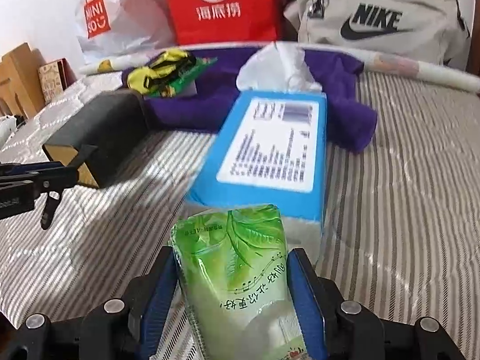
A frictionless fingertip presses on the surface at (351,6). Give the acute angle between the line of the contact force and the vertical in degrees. approximately 61 degrees
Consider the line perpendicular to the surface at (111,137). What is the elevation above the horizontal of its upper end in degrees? approximately 2 degrees
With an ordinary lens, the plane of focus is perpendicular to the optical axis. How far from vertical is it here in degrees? approximately 45 degrees
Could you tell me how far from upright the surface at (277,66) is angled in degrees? approximately 47 degrees
